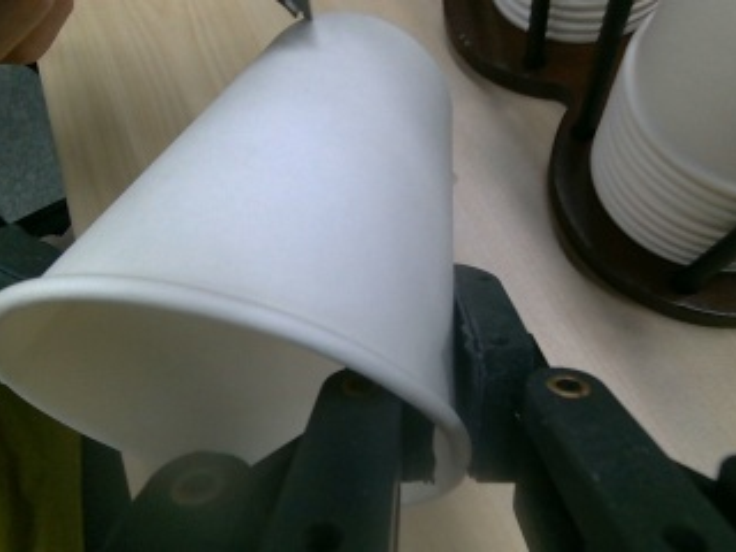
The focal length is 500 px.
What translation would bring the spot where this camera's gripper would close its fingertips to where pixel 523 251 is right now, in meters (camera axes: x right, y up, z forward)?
(0.042, 0.015, 0.066)

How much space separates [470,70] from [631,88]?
0.092 m

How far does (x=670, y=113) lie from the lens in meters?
0.120

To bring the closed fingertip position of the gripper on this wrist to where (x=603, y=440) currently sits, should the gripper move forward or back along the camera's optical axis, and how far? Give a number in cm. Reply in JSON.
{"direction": "back", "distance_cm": 5.7}

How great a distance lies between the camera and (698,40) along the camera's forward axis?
10.6 centimetres

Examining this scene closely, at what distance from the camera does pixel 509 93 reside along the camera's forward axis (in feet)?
0.669

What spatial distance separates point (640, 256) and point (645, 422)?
0.052 meters

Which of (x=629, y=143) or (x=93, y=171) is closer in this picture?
(x=629, y=143)

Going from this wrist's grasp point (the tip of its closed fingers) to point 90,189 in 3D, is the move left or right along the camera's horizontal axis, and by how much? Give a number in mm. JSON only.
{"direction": "left", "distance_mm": 135}

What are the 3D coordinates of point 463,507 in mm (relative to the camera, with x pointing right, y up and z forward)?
(29, -70, 151)

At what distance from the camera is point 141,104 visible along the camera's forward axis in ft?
0.780

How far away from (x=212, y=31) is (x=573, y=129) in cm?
18.0

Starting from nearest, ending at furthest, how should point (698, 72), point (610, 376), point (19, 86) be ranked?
1. point (698, 72)
2. point (610, 376)
3. point (19, 86)

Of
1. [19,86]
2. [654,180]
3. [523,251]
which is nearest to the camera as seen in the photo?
[654,180]

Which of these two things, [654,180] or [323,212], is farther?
[654,180]

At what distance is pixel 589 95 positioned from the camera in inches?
6.28

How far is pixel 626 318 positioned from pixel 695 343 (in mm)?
22

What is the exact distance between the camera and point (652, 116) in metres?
0.126

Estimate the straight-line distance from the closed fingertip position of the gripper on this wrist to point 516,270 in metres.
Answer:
0.075

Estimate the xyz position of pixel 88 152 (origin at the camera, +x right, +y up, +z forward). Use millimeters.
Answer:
(-127, 56, 233)

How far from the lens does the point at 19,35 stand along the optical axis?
0.148 m

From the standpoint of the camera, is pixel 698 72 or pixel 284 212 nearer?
pixel 284 212

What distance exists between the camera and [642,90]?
0.128 meters

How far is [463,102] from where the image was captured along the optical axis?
0.206 m

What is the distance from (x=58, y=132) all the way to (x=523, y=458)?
25.8 cm

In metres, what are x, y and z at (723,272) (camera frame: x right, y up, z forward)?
(0.111, 0.001, 0.151)

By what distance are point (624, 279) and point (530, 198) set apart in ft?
0.152
